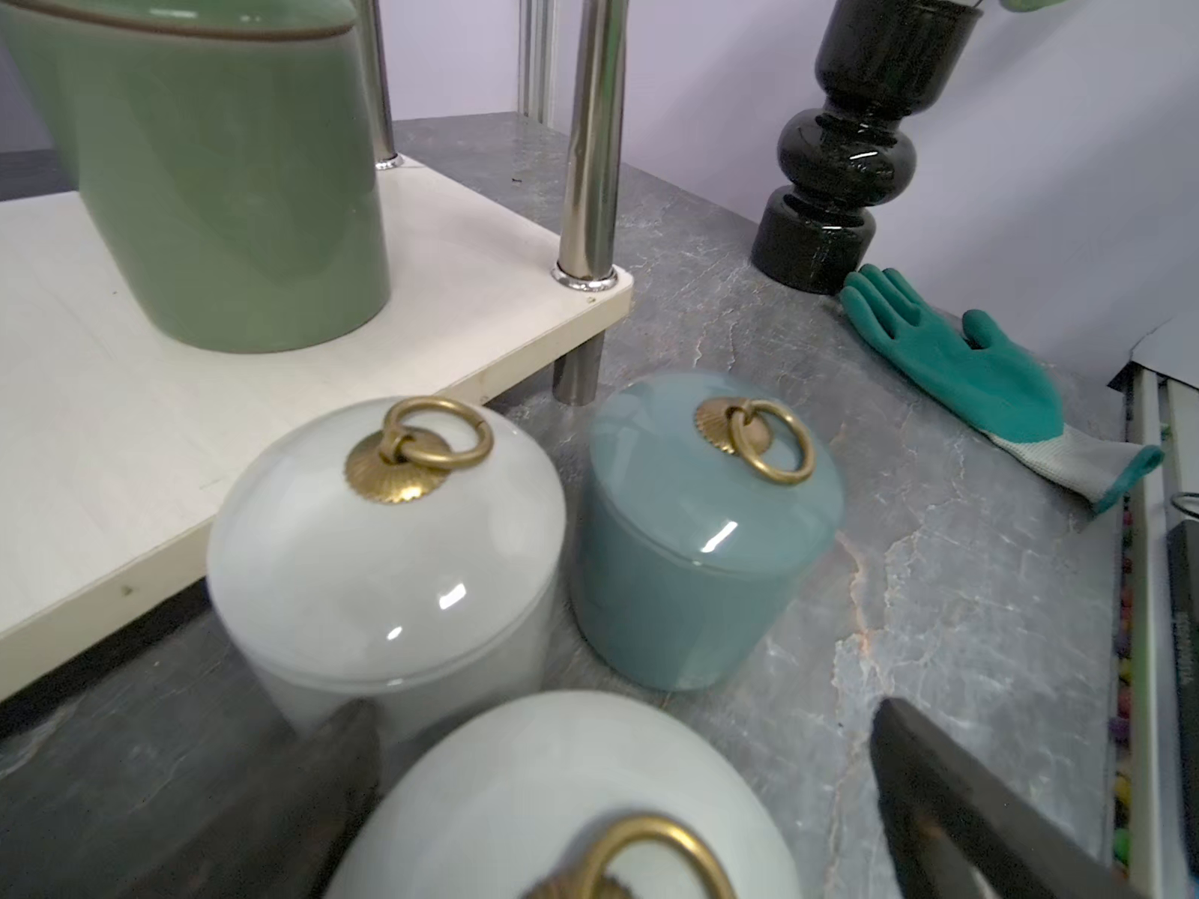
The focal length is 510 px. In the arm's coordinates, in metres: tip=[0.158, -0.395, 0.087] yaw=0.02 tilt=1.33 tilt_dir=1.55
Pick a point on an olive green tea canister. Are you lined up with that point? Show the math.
Olive green tea canister: at (199, 101)
Where the gripper would land if it went straight down: (573, 840)
Error right in the picture ≈ -0.110 m
Error up in the picture ≈ 0.103 m
Picture right, in the arm's axes = (cos(yaw), sin(yaw)) = (cos(0.02), sin(0.02)) = (1.000, 0.020)
Picture up, in the arm's axes = (-sin(yaw), cos(yaw)) = (-0.020, 1.000)
Move = error right × picture right + error up × picture up = -0.110 × (1.000, 0.020) + 0.103 × (-0.020, 1.000) = (-0.112, 0.101) m
New position = tip + move = (0.158, -0.395) + (-0.112, 0.101) = (0.046, -0.294) m
Length of the move = √((-0.112)² + 0.101²) = 0.151 m
Lined up (within 0.02 m)? 0.151 ≥ 0.02, so no
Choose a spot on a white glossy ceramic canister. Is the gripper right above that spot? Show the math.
White glossy ceramic canister: at (384, 563)
Where the gripper would land if it went straight down: (573, 840)
Error right in the picture ≈ -0.047 m
Error up in the picture ≈ 0.019 m
Picture right, in the arm's axes = (cos(yaw), sin(yaw)) = (cos(0.02), sin(0.02)) = (1.000, 0.020)
Picture up, in the arm's axes = (-sin(yaw), cos(yaw)) = (-0.020, 1.000)
Move = error right × picture right + error up × picture up = -0.047 × (1.000, 0.020) + 0.019 × (-0.020, 1.000) = (-0.047, 0.018) m
New position = tip + move = (0.158, -0.395) + (-0.047, 0.018) = (0.111, -0.377) m
Length of the move = √((-0.047)² + 0.018²) = 0.050 m
Lined up (within 0.02 m)? 0.050 ≥ 0.02, so no
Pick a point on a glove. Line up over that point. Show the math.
Glove: at (979, 376)
Where the gripper would land if it went straight down: (573, 840)
Error right in the picture ≈ 0.261 m
Error up in the picture ≈ 0.248 m
Picture right, in the arm's axes = (cos(yaw), sin(yaw)) = (cos(0.02), sin(0.02)) = (1.000, 0.020)
Picture up, in the arm's axes = (-sin(yaw), cos(yaw)) = (-0.020, 1.000)
Move = error right × picture right + error up × picture up = 0.261 × (1.000, 0.020) + 0.248 × (-0.020, 1.000) = (0.256, 0.253) m
New position = tip + move = (0.158, -0.395) + (0.256, 0.253) = (0.414, -0.142) m
Length of the move = √(0.256² + 0.253²) = 0.360 m
Lined up before the move (within 0.02 m)? 0.360 ≥ 0.02, so no
